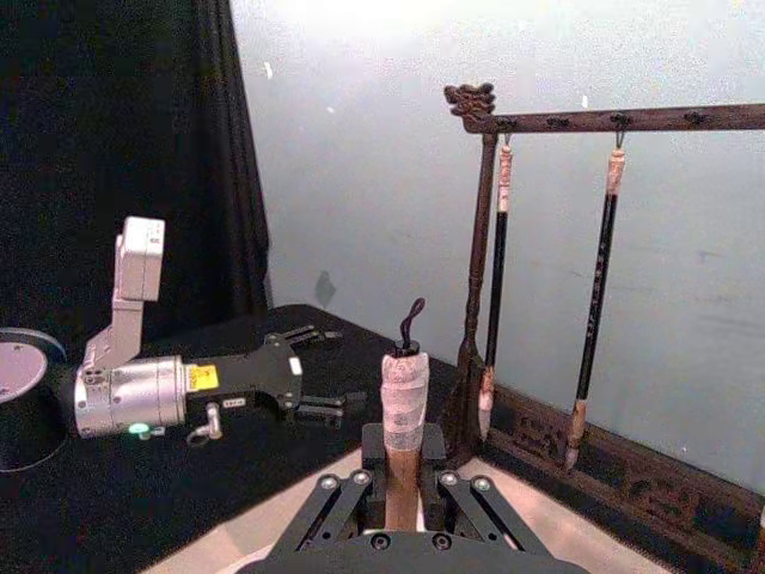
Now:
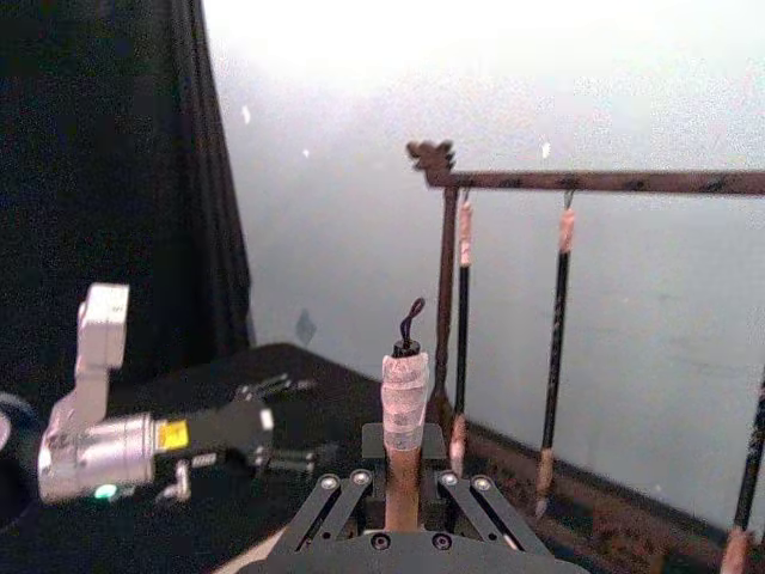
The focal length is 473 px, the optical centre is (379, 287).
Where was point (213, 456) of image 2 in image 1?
[243, 399]
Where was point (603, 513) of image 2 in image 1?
[634, 464]
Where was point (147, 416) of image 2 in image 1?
[178, 358]
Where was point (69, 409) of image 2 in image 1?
[105, 344]
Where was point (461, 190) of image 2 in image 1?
[502, 135]
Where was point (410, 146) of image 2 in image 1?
[447, 91]
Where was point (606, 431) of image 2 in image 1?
[633, 391]
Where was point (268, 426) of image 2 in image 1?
[297, 372]
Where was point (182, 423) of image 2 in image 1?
[212, 366]
